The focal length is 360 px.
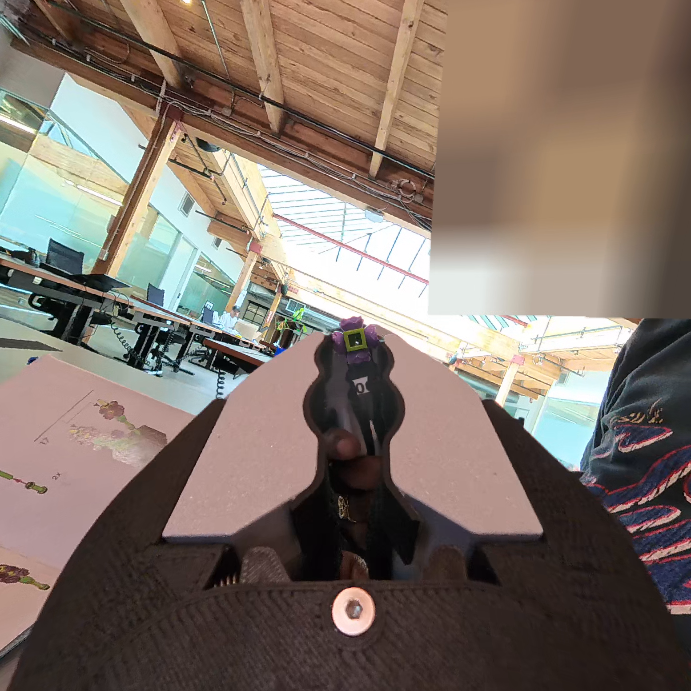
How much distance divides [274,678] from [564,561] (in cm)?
4.7

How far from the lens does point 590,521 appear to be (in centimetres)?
6.1

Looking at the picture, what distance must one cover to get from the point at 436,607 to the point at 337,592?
0.014m

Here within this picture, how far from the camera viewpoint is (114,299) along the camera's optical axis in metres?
2.734

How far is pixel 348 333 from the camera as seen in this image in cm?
14.0

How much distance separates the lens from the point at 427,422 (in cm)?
8.5

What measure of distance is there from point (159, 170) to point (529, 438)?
17.515 feet

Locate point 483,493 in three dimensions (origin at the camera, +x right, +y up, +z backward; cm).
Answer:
(2.7, -2.9, -6.7)

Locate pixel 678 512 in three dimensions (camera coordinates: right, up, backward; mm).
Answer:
(155, -79, -157)

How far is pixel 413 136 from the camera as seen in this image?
387.1 cm

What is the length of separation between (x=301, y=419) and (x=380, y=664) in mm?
52

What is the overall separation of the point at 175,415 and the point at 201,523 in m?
0.195

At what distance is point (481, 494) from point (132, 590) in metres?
0.061

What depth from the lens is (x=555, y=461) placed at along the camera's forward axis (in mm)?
73

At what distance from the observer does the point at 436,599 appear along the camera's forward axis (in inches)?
1.89

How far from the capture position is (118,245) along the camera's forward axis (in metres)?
4.338

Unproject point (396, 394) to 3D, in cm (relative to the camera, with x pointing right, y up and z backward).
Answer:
(1.4, -1.4, -9.6)

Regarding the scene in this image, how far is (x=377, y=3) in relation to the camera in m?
2.779
